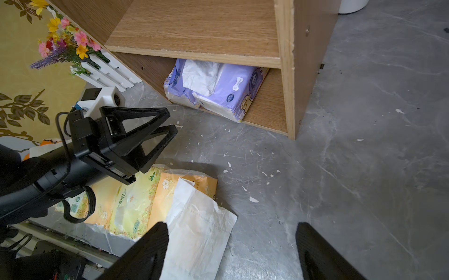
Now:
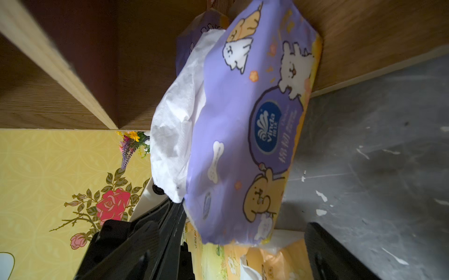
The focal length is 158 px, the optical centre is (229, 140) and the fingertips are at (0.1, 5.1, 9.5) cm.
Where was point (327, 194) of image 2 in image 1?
[232, 164]
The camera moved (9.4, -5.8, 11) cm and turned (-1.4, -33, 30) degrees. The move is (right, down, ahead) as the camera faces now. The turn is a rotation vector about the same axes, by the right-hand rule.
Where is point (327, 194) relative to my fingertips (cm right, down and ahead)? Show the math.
Same point in image 1: (232, 164)
Lens distortion: small
Without the rotation = (232, 164) rotated by (1.4, 33, -30) degrees = (345, 132)
Disparity in y = 132 - 194 = -62 px
Pixels from centre = 132 - 140 = -8 px
Depth = (focal length * move down - pixels from centre * move ahead) / disparity = (158 * (-5.8) - (-8) * 11) / (-62) = (-916.4 - (-88)) / (-62) = -828.4 / (-62) = 13.4 cm
Right of the camera: about 8.3 cm
Down from the camera: about 4.3 cm
Offset = (right, down, depth) - fingertips = (8.3, 4.3, 13.4) - (0.1, 5.1, 9.5) = (8.2, -0.8, 3.9) cm
Between the fingers? no
